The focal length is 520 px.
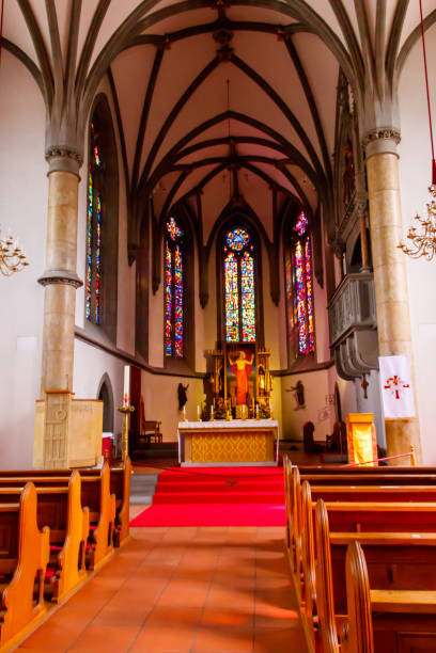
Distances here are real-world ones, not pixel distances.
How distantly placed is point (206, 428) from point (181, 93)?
1066 cm

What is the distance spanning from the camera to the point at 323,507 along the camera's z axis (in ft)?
8.96

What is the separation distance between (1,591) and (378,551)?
2.62 m

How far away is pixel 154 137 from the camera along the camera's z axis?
1700cm

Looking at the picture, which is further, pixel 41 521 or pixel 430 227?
pixel 430 227

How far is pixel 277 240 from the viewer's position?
23.7 metres

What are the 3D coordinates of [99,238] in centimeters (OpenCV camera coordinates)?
(-347, -259, 1531)

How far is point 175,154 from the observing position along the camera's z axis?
1794 cm

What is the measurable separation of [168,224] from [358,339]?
13.1 metres

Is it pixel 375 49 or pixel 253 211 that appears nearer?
pixel 375 49

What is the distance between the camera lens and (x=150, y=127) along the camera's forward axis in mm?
16625

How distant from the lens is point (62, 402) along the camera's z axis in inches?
373

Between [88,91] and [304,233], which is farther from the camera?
[304,233]

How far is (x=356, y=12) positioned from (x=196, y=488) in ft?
33.1

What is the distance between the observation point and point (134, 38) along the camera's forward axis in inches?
527

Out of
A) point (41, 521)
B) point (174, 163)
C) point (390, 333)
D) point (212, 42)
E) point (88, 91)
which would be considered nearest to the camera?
point (41, 521)

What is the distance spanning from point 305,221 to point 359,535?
20.0m

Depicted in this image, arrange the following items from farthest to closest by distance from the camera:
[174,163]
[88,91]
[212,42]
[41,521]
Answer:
[174,163] → [212,42] → [88,91] → [41,521]

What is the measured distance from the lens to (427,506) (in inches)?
132

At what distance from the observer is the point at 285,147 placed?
17.7m

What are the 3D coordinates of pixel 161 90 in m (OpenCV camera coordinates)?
(-1.70, -7.19, 15.84)

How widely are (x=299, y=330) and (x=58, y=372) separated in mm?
13213

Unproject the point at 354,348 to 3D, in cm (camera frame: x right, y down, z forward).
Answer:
(294, 47, 1127)
